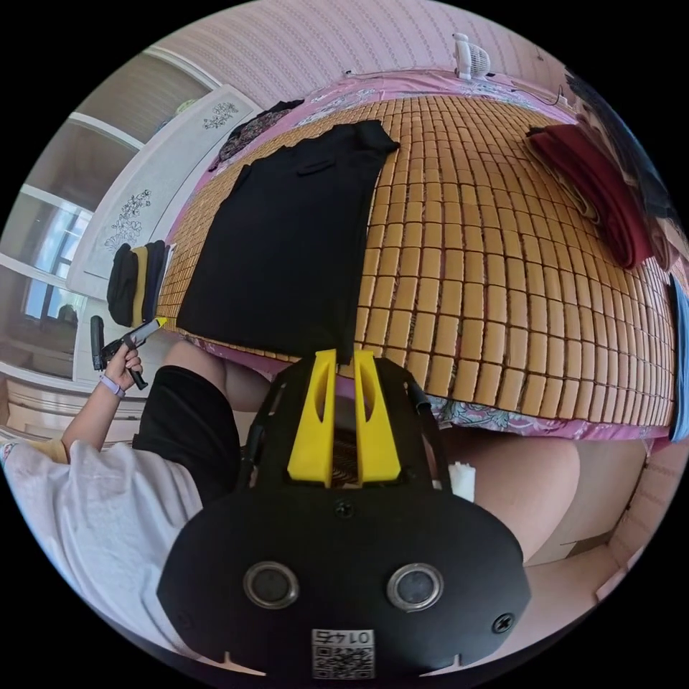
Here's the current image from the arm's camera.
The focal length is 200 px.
The point at (444, 213) to the point at (319, 237), how far? Use centimetres.
=> 20.9
Is the point at (176, 329) in excess of 90 cm from the lens? (Y/N)
=> N
Estimate the distance between the camera and the point at (476, 252). Use centimetres.
=> 21.5
Okay, how far behind the point at (444, 213) does the point at (319, 237) sit? Use centimetres.
=> 7.7
Tell me the distance from the viewpoint to the point at (218, 347). Use centimetres.
=> 42.2
Tell me how far it is between the point at (492, 331) and the point at (176, 329). Use centimetres.
=> 80.9
